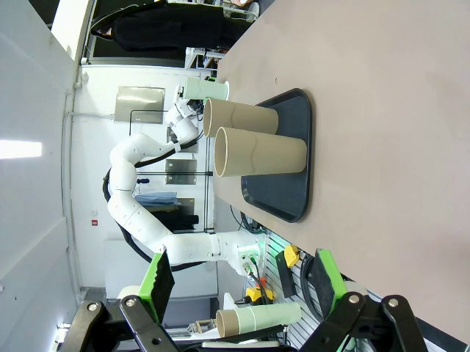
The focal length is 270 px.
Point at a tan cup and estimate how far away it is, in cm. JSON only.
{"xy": [221, 113], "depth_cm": 55.2}
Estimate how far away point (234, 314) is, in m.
0.680
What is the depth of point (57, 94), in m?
3.148
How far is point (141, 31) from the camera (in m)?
2.057
